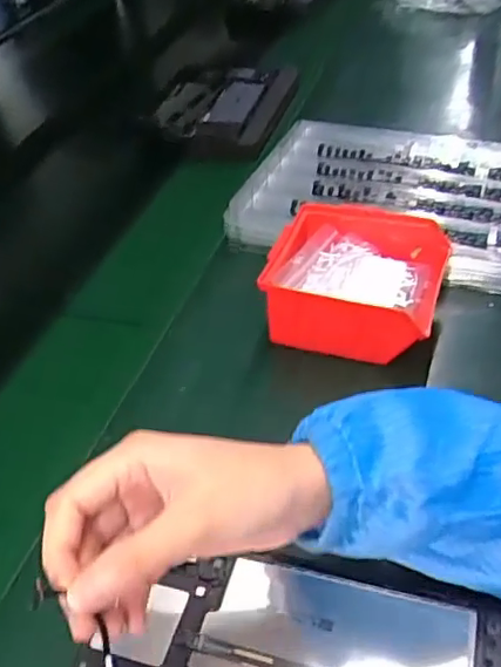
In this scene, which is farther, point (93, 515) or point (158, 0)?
point (158, 0)

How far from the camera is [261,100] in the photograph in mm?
923

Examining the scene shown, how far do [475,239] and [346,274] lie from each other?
0.460ft

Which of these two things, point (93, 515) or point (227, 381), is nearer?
point (93, 515)

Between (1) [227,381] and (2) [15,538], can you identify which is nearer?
(2) [15,538]

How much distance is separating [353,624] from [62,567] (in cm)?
22.5

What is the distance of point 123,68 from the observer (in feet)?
4.412

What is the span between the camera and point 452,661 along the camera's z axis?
385 millimetres

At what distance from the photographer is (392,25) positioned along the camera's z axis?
3.896 ft

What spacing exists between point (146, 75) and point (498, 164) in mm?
899

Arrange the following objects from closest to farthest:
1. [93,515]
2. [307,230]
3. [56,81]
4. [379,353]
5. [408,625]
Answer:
[93,515] < [408,625] < [379,353] < [307,230] < [56,81]

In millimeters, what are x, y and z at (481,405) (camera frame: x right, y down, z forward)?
(121, 38, 343)

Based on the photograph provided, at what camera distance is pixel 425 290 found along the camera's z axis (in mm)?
548

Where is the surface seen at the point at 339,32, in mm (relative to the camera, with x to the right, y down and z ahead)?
(161, -545, 1201)

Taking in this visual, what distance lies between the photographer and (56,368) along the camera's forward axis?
560 millimetres

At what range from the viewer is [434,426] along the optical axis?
0.323 meters

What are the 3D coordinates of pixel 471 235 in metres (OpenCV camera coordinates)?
(0.201, -0.090, 0.599)

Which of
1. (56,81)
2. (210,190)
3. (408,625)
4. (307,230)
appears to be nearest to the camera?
(408,625)

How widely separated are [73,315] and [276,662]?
39.9cm

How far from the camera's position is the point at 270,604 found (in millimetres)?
421

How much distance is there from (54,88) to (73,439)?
1.042 metres

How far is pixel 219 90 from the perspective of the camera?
0.927 m

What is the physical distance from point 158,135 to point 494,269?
0.448 metres
